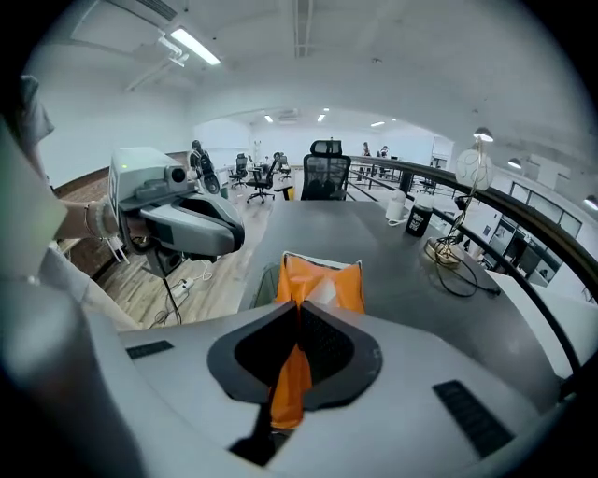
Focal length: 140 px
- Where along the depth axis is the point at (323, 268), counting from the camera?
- 12.7 cm
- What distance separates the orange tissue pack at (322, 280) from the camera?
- 12.0 cm
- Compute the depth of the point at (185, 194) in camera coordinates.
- 14.1 cm
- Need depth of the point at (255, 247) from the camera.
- 177.8 cm
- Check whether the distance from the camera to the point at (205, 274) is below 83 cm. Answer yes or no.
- no
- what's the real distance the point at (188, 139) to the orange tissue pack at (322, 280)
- 487.6 cm
